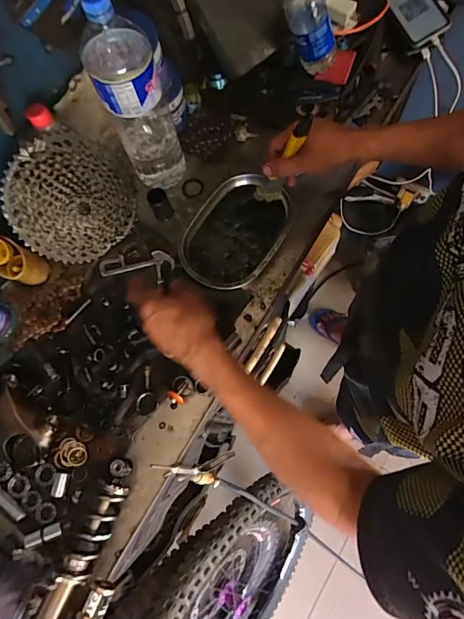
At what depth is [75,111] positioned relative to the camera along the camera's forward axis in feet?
2.27

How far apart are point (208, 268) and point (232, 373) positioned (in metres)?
0.28

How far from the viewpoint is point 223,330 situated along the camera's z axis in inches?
24.62

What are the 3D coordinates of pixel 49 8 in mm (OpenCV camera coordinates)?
(-225, -373, 511)

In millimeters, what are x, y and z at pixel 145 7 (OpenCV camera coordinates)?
(-131, -464, 625)

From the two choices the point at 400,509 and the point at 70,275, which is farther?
the point at 70,275

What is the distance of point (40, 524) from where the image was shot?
0.58 meters

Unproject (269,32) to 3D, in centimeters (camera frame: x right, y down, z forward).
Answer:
(6.6, -47.5, 68.6)

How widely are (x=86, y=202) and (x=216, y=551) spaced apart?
0.66 m

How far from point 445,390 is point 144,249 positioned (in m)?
0.55

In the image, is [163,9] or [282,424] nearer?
[282,424]

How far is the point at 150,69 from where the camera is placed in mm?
522

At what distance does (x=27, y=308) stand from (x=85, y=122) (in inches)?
13.28

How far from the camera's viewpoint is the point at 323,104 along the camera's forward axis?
682 millimetres

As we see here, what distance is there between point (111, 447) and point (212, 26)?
2.289ft

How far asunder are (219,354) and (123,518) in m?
0.32

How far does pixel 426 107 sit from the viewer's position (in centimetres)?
77.0

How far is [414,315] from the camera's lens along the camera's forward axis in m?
0.44

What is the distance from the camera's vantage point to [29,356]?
0.65 meters

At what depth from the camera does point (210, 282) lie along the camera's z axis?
652 millimetres

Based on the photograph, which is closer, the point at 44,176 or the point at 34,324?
the point at 44,176

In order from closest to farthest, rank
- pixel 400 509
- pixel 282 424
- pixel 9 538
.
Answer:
pixel 400 509 < pixel 282 424 < pixel 9 538

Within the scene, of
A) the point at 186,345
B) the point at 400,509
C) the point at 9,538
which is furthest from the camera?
the point at 9,538
